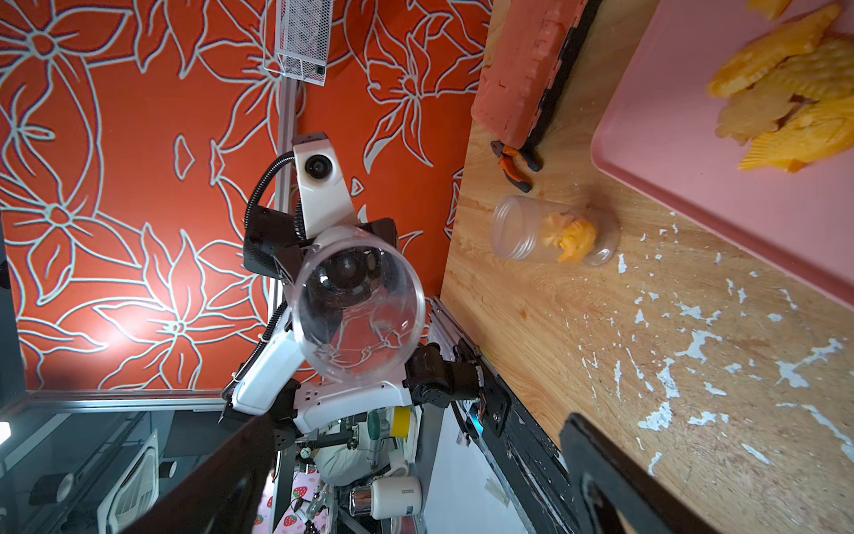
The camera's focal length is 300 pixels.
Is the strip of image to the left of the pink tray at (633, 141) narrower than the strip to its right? no
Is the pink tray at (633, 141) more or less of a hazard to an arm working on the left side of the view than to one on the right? less
